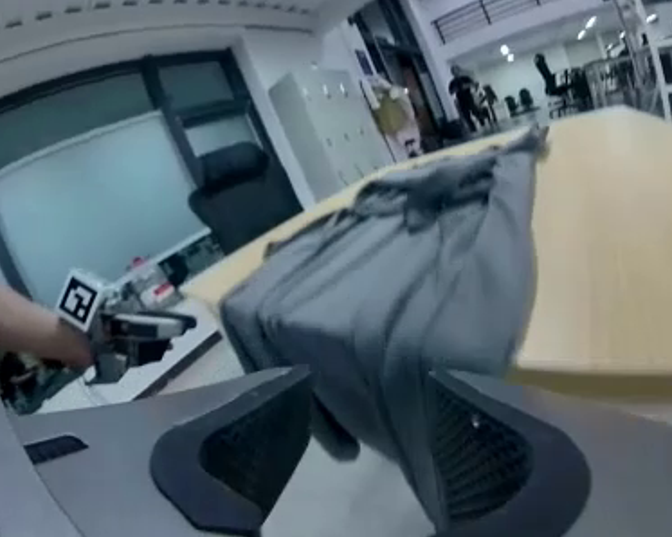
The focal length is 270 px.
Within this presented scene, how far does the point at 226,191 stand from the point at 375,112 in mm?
3140

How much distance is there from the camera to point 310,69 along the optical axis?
2.263 meters

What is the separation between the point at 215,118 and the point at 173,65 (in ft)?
2.409

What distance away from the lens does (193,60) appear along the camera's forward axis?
88.45 inches

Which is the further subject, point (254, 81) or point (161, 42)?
point (254, 81)

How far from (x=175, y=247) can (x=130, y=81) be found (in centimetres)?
164.3

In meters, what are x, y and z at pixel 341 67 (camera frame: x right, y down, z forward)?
(0.024, -2.801, 3.223)

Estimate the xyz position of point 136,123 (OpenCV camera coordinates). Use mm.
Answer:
(-1803, -1225, 1948)

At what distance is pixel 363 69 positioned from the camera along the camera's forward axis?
3555 mm

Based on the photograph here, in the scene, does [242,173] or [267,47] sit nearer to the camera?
[242,173]

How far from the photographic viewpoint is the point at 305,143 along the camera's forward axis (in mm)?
2481

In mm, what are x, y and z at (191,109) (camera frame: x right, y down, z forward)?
(-1402, -1470, 2195)

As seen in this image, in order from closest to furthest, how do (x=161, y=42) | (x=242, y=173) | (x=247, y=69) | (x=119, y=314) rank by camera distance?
(x=119, y=314) < (x=242, y=173) < (x=161, y=42) < (x=247, y=69)

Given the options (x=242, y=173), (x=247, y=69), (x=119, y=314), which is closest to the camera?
(x=119, y=314)

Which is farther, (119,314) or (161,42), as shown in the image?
(161,42)

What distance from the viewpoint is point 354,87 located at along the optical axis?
267.6 centimetres

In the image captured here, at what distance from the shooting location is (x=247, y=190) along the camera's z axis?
47.42 inches

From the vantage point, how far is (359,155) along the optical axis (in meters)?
2.697

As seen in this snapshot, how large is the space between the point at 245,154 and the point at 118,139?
1.696 metres

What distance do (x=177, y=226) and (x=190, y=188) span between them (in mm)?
375

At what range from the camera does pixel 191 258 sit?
2.485 meters

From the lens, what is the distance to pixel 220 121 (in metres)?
2.481

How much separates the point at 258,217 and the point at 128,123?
1909 mm
